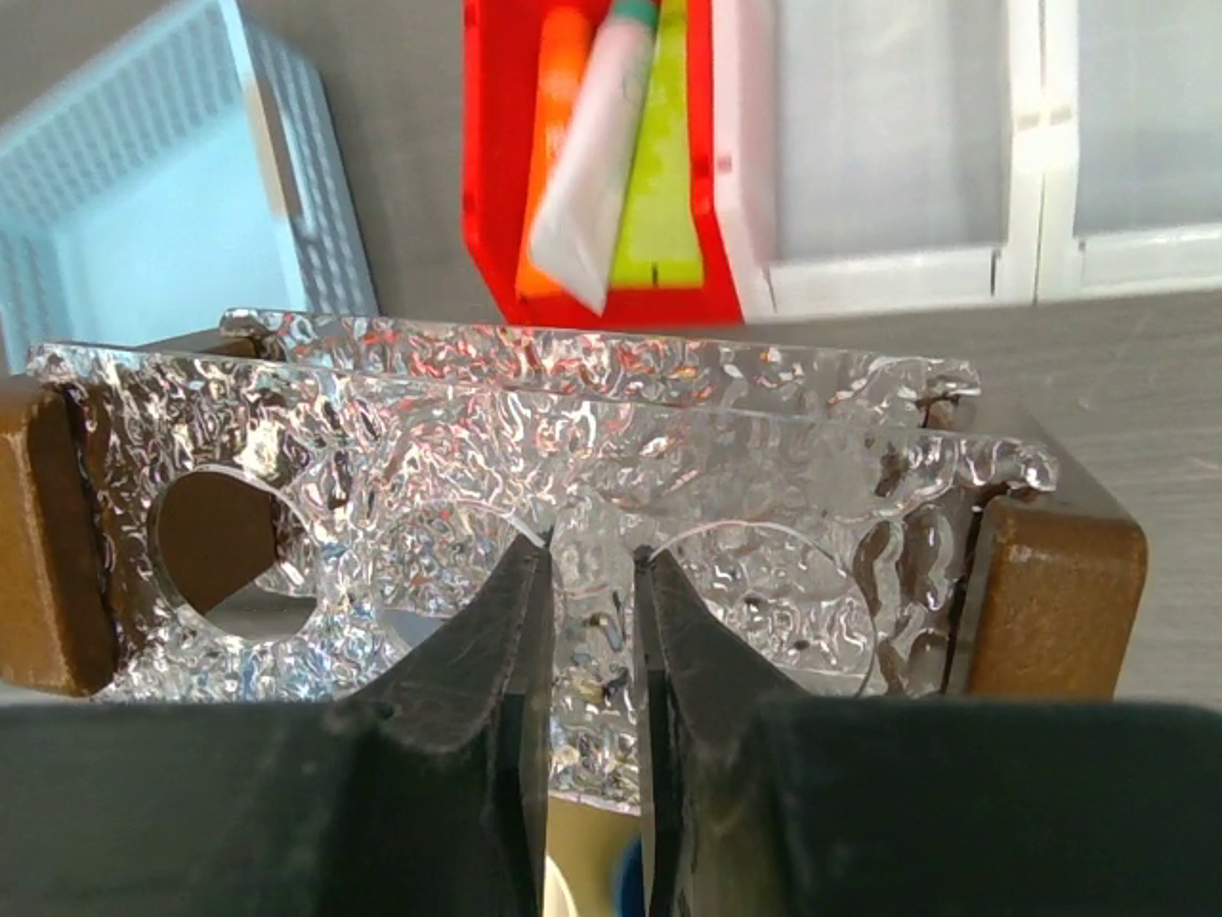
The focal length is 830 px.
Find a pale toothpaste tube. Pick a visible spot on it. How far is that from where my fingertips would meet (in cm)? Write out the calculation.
Where the fingertips would meet: pixel (594, 555), depth ≈ 14.9 cm
Pale toothpaste tube: pixel (569, 239), depth ≈ 37.0 cm
Ahead = object depth - fingertip depth = 37.0 - 14.9 = 22.1 cm
Right of the fingertips ≈ -1.6 cm
Down from the fingertips ≈ -11.6 cm
Total distance = √(ahead² + right² + down²) = √(22.1² + (-1.6)² + (-11.6)²) = 25.0 cm
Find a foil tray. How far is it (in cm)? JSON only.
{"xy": [806, 507], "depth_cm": 13.2}
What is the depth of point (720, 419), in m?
0.132
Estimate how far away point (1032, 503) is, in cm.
12.2
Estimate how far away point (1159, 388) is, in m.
0.340
